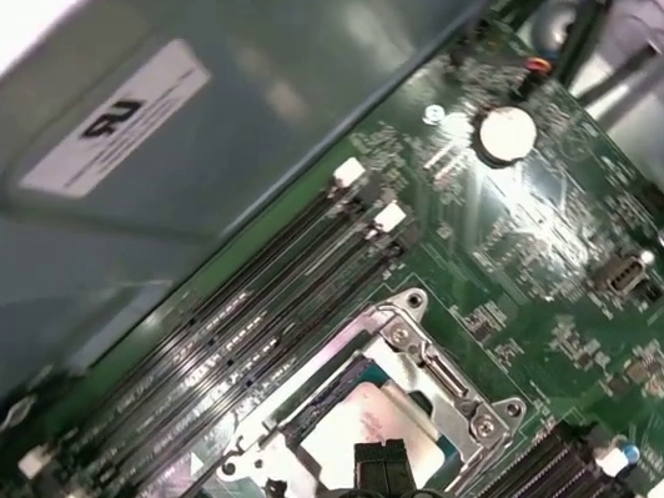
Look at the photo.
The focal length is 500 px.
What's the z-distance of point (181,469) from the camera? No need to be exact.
19 centimeters.
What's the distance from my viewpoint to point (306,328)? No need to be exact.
18 centimeters.
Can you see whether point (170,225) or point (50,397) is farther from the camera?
Point (50,397).
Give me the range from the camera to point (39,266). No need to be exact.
10 centimeters.
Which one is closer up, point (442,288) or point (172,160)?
Point (172,160).
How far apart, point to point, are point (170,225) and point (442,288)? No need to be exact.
10 centimeters.
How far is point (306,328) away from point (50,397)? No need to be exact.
10 centimeters.
